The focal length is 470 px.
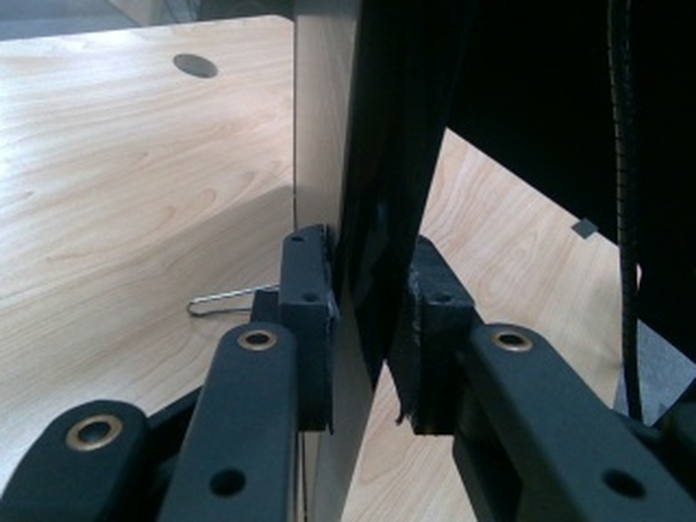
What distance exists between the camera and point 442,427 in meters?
0.086

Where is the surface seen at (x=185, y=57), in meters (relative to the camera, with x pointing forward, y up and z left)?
(0.506, 0.226, 0.180)

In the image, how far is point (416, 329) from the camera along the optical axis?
0.267 feet

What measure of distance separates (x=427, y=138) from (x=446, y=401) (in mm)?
46

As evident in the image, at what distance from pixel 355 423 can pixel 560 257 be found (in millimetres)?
478

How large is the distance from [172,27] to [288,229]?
1.112 ft

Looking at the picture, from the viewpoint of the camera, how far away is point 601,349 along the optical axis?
445mm

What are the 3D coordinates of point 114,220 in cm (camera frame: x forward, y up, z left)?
(31.5, 2.8, 16.4)

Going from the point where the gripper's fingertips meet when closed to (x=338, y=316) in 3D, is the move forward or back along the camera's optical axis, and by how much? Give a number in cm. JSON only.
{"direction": "back", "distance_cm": 2.2}

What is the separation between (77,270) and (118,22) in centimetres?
191.0

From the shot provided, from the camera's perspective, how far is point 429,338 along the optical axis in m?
0.081

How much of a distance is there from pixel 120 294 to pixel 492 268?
0.332 metres

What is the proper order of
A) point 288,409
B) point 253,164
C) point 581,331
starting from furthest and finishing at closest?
point 581,331 → point 253,164 → point 288,409

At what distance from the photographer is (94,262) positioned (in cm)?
28.7

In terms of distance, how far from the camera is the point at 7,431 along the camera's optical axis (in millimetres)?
206

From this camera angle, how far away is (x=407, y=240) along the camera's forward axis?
0.260 ft

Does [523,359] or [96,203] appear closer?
[523,359]

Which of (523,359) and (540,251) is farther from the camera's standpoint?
(540,251)

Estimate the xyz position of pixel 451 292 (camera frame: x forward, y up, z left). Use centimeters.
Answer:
(8.4, -0.6, -1.8)

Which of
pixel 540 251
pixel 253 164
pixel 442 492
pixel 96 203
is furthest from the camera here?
pixel 540 251

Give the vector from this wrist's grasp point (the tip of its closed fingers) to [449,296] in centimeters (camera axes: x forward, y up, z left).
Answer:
(-3.0, 0.0, -1.7)

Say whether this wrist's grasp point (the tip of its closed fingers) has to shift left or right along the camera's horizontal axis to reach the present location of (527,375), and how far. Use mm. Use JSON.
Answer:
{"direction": "right", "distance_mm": 25}

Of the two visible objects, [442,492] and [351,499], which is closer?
[351,499]

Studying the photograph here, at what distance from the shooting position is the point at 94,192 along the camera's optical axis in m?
0.324

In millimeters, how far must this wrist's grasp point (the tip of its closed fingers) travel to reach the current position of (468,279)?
340

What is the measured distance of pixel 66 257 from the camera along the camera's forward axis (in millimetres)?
281

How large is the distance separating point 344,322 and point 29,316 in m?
0.236
